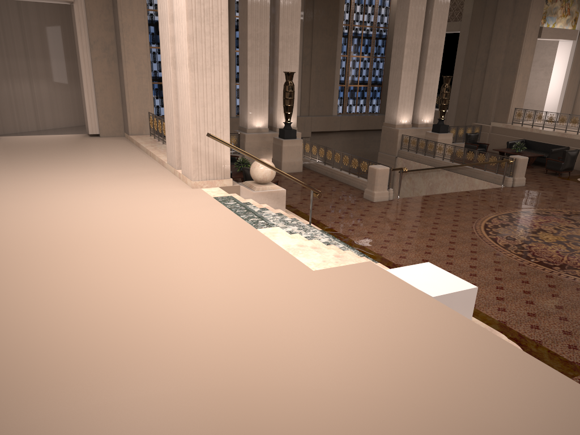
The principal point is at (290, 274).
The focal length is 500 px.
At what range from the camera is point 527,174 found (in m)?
15.9

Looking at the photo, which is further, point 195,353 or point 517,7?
point 517,7

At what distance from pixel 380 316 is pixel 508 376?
121cm

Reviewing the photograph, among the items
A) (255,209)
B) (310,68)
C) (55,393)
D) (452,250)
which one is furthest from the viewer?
(310,68)

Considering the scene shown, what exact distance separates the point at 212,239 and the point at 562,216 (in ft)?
29.4

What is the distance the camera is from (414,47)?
17.2 m

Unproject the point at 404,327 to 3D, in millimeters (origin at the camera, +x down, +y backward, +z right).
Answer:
(464, -4378, 1006)

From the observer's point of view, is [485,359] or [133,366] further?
[485,359]

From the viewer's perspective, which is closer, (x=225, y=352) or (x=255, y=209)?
(x=225, y=352)

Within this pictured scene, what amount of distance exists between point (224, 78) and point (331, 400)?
6.53 metres

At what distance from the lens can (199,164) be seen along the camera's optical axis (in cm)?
862

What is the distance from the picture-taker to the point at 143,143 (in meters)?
12.3

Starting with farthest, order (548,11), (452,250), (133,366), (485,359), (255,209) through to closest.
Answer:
1. (548,11)
2. (452,250)
3. (255,209)
4. (485,359)
5. (133,366)

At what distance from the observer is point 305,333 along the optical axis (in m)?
4.23

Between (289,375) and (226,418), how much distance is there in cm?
64

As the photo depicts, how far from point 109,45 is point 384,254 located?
9.46 m

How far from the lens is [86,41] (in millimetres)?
12760

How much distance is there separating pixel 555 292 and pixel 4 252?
7.52 metres

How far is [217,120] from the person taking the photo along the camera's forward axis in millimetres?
8486

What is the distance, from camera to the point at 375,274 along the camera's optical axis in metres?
5.44

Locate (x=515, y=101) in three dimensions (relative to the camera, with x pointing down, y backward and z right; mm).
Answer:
(-6707, -19270, 8716)

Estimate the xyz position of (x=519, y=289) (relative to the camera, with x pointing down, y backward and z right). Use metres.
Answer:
(0.23, -7.59, 3.49)

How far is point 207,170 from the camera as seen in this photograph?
872cm
